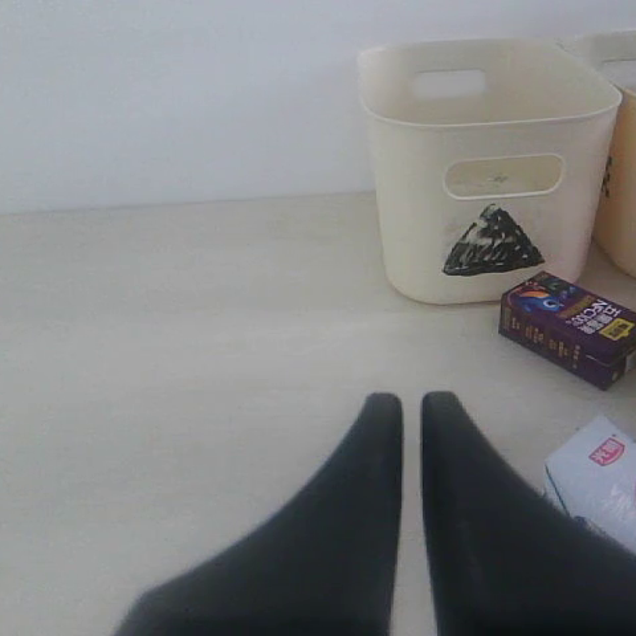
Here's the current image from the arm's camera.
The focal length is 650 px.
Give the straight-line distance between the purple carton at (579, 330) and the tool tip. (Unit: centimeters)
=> about 29.6 cm
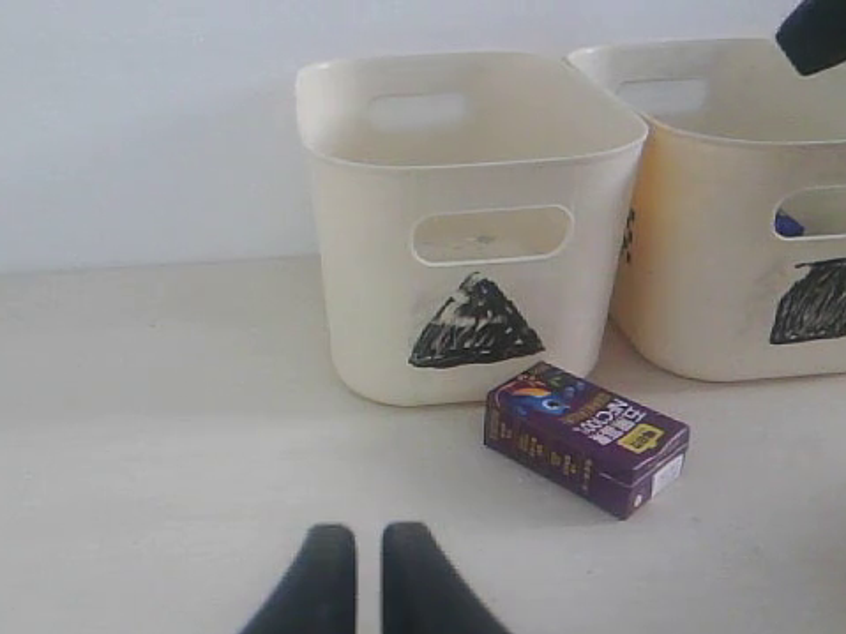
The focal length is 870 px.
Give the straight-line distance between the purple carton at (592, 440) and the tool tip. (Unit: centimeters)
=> about 29.7 cm
